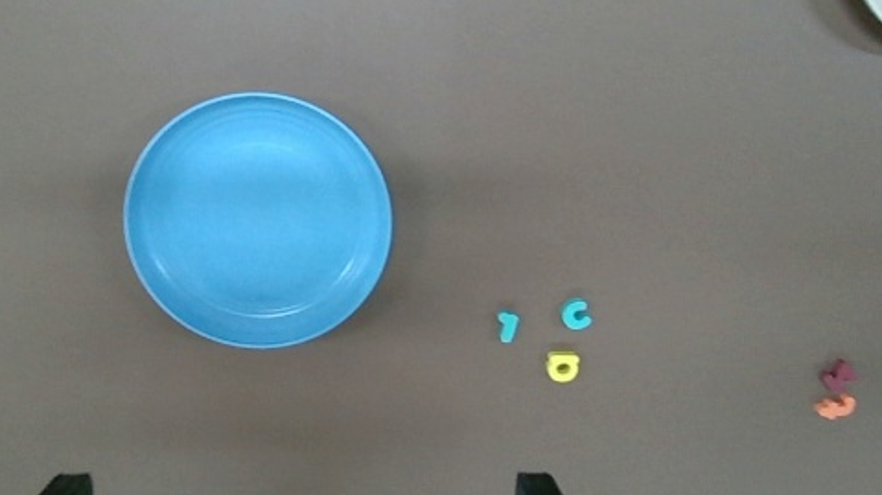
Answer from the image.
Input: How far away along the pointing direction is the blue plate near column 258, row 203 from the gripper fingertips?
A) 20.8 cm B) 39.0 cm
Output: B) 39.0 cm
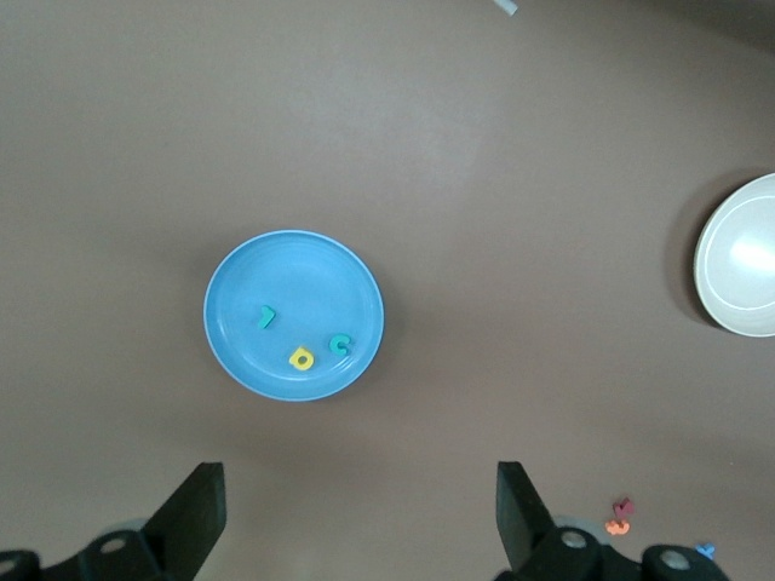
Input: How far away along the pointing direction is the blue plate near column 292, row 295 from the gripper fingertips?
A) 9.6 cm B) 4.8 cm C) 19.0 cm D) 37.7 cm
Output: D) 37.7 cm
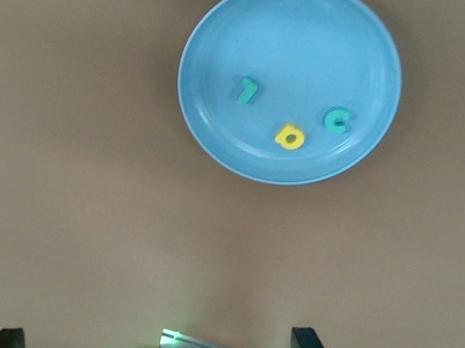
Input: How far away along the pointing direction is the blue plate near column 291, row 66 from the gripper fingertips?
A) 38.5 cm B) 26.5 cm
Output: B) 26.5 cm
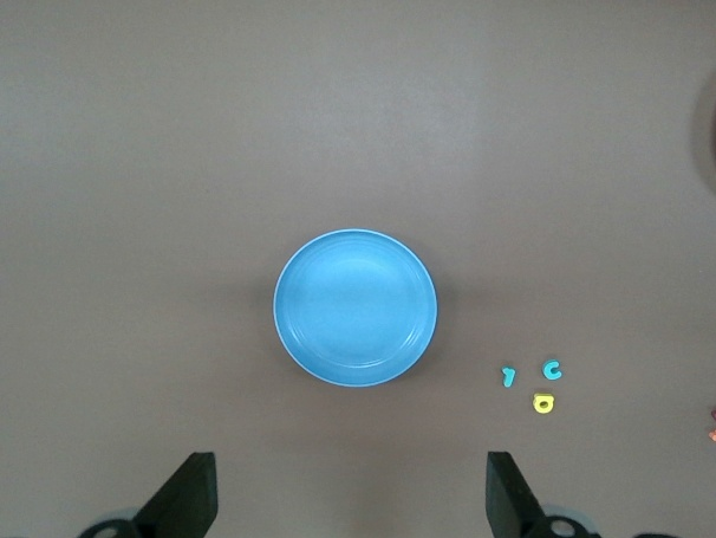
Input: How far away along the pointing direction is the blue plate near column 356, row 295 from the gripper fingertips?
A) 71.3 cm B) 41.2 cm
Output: B) 41.2 cm
